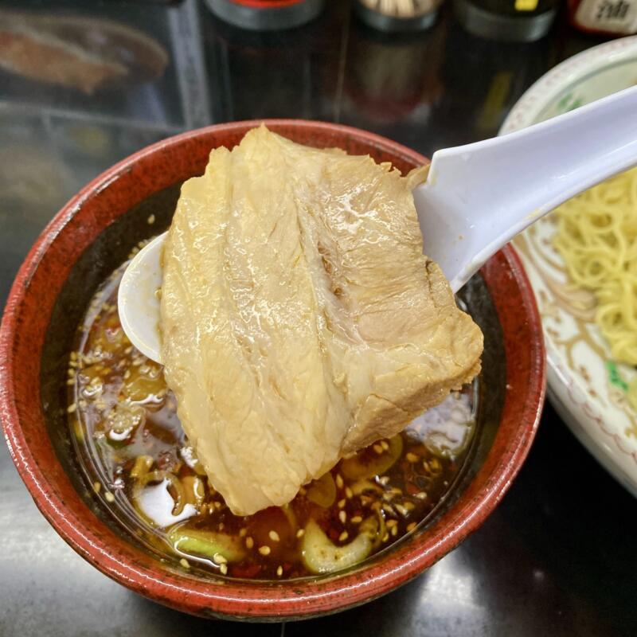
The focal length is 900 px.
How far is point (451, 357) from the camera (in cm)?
20.9
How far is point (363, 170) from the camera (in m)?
0.224
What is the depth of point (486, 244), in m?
0.234
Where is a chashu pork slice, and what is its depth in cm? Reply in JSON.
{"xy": [301, 314], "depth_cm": 20.9}
